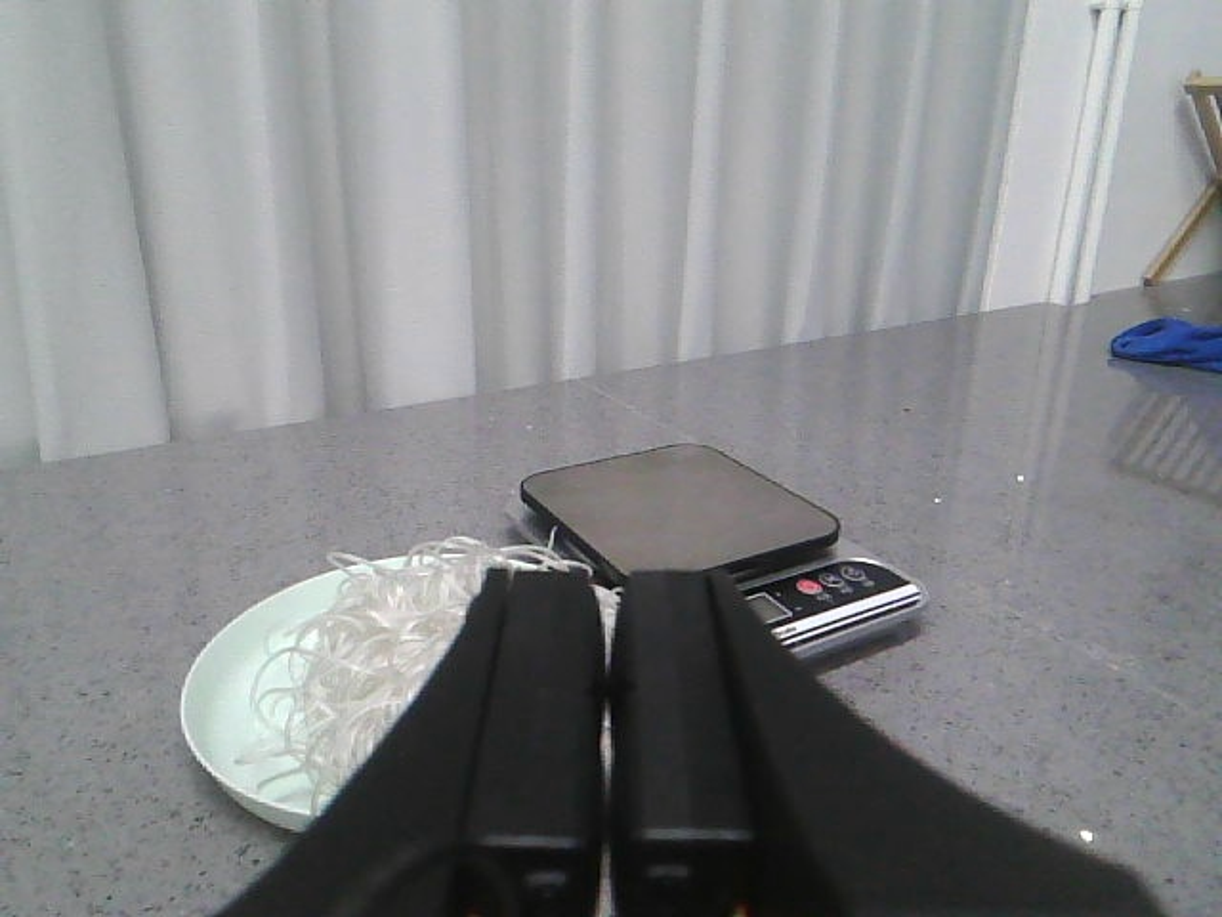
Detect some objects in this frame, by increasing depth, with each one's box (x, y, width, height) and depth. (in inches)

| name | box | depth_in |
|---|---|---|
| white string pile | [239, 537, 351, 275] | 13.7 |
| white plate | [179, 569, 165, 262] | 14.9 |
| digital kitchen scale | [519, 443, 407, 214] | 20.4 |
| white curtain | [0, 0, 1025, 466] | 26.7 |
| blue cloth | [1111, 317, 111, 56] | 37.2 |
| wooden stick | [1142, 180, 80, 107] | 50.0 |

